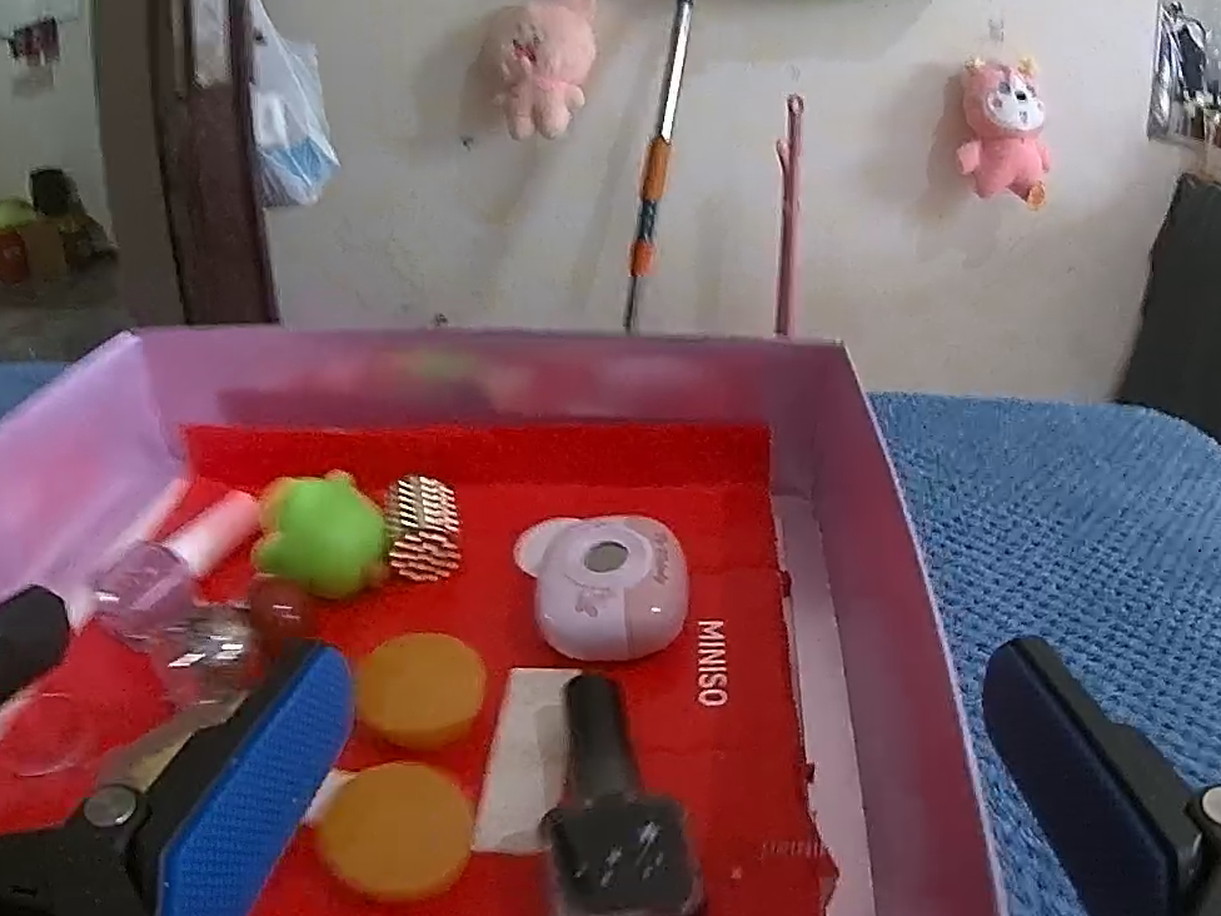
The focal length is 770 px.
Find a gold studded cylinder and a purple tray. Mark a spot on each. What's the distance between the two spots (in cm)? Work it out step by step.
Gold studded cylinder: pixel (423, 518), depth ≈ 25.2 cm
Purple tray: pixel (83, 467), depth ≈ 25.9 cm
Gap across the image ≈ 16.7 cm
Depth gap = 25.9 - 25.2 = 0.7 cm
Straight-line distance = √(gap across the image² + depth gap²) = √(16.7² + 0.7²) = 16.7 cm
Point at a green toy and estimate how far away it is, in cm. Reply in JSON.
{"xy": [325, 541], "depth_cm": 23.4}
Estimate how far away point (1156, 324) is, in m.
1.246
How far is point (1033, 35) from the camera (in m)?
1.078
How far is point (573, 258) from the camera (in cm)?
130.4
